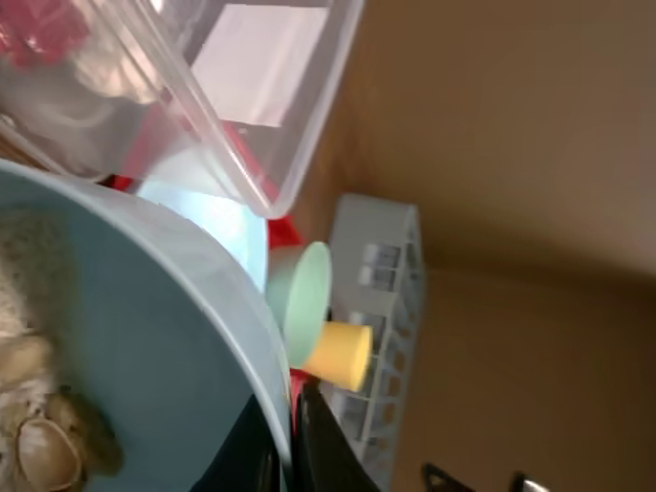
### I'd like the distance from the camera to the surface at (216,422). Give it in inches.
4.8 in

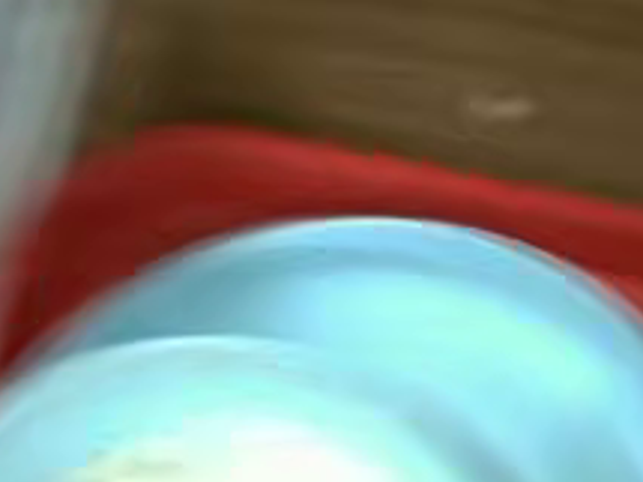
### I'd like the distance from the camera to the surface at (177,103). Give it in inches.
9.8 in

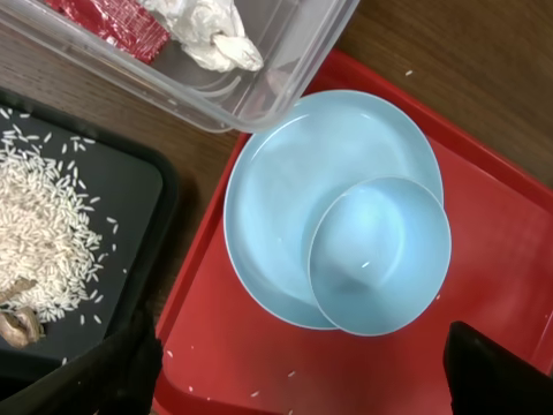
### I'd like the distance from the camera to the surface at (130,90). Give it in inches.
9.8 in

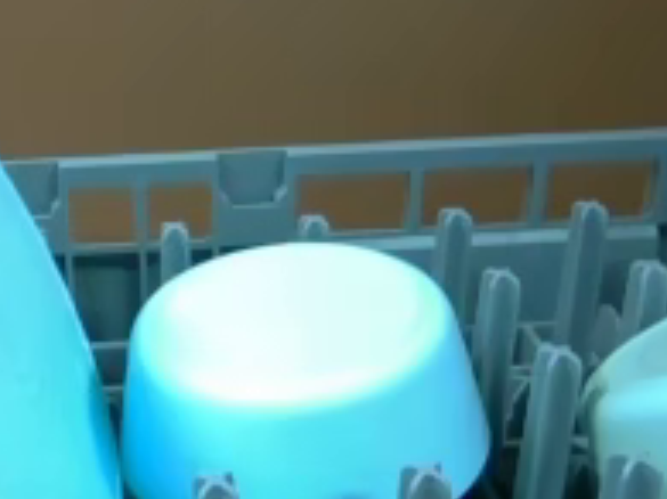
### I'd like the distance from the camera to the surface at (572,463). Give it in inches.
14.5 in

